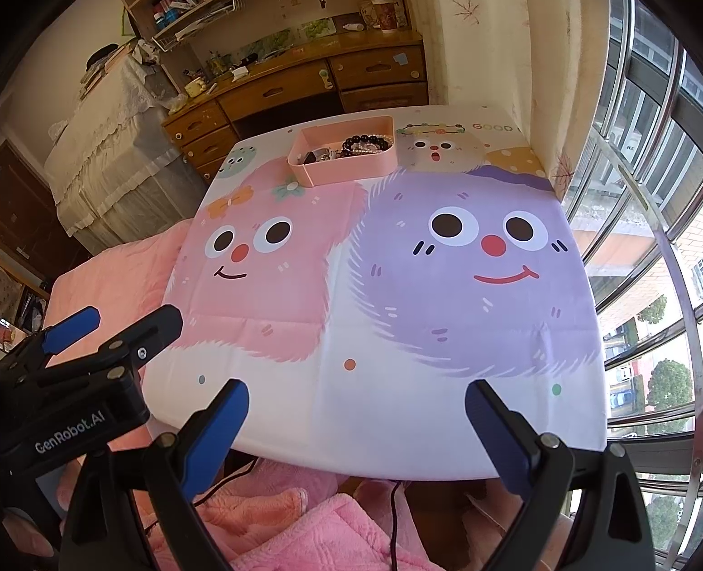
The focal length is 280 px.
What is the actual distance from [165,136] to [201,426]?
5.146ft

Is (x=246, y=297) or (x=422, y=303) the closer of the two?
(x=422, y=303)

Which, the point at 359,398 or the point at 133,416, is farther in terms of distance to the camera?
the point at 359,398

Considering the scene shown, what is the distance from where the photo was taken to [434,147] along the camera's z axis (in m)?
0.42

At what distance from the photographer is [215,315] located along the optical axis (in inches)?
14.61

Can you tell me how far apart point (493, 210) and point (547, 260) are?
102 millimetres

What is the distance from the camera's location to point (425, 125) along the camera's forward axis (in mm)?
463

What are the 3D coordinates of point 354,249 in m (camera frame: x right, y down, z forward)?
(0.003, -0.047, 0.360)

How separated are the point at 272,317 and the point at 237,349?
6.5 centimetres

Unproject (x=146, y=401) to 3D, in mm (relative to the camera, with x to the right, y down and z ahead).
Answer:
(-343, 185, 337)

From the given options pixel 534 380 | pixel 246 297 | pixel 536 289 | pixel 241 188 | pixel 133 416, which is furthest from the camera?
pixel 241 188

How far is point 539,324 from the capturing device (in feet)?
0.83

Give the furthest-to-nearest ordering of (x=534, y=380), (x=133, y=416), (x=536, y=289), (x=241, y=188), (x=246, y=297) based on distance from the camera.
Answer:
1. (x=241, y=188)
2. (x=246, y=297)
3. (x=536, y=289)
4. (x=534, y=380)
5. (x=133, y=416)

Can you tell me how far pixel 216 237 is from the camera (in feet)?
1.48

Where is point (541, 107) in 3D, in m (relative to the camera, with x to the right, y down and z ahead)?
(0.279, -0.273, 0.275)

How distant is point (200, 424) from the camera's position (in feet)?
0.23

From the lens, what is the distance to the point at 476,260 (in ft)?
1.01

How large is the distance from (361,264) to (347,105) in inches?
35.83

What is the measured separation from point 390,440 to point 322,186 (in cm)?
38.2

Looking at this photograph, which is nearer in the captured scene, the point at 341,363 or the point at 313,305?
the point at 341,363

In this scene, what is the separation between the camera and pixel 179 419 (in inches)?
12.20

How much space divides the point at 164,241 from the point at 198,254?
1.375ft

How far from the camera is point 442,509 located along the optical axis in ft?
1.80
